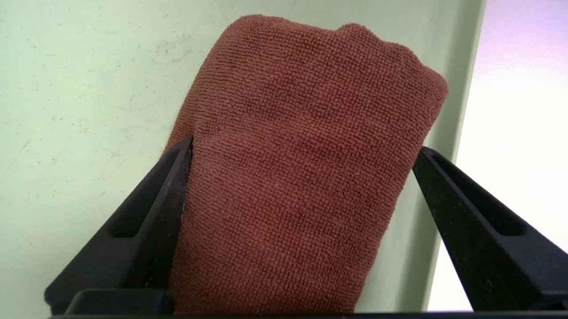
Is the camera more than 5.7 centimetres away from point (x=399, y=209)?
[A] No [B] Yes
[B] Yes

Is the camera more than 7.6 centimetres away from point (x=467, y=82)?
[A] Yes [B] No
[A] Yes

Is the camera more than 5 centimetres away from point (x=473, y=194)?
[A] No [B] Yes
[B] Yes

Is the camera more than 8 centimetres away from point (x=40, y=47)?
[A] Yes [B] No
[A] Yes

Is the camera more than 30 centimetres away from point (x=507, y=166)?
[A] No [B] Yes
[A] No

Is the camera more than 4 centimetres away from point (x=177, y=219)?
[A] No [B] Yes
[B] Yes

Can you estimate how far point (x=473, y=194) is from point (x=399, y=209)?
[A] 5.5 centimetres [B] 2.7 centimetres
[A] 5.5 centimetres

